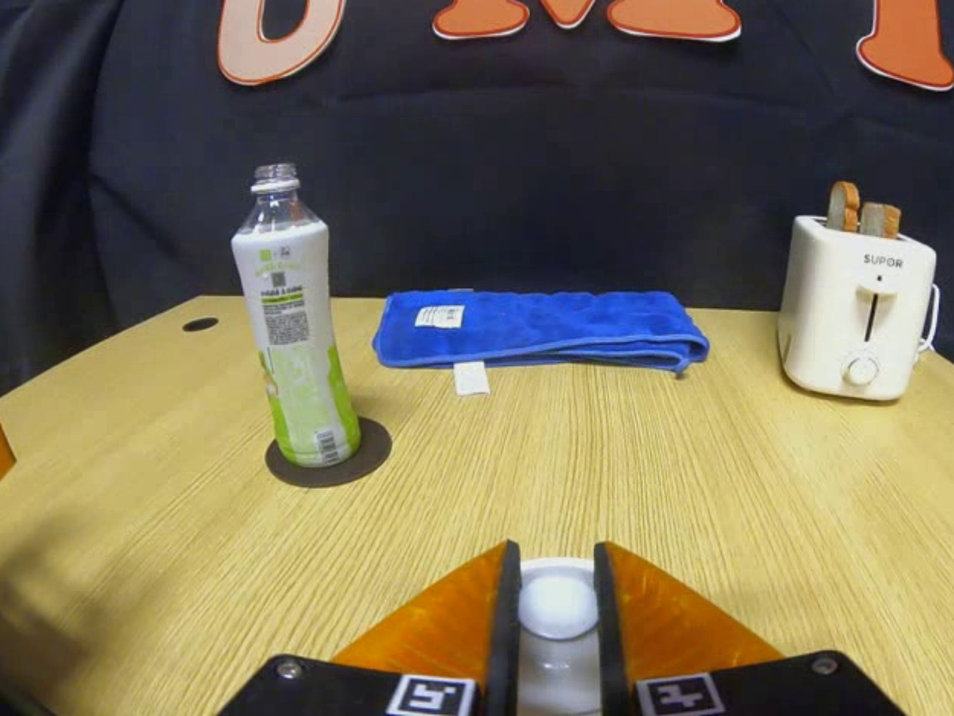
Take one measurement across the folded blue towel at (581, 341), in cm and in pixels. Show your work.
Real size ≈ 34.6 cm
Edge pixels: (373, 341), (707, 341)
Apparent size = 707 - 373 = 334 px
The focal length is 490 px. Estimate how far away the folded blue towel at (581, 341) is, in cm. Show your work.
Depth = focal length * real size / apparent size = 490 * 34.6 / 334 = 50.8 cm
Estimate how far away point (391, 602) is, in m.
0.187
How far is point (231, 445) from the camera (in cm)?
29.8
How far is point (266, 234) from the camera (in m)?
0.207
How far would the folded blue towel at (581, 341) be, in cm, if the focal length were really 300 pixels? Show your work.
Depth = focal length * real size / apparent size = 300 * 34.6 / 334 = 31.1 cm
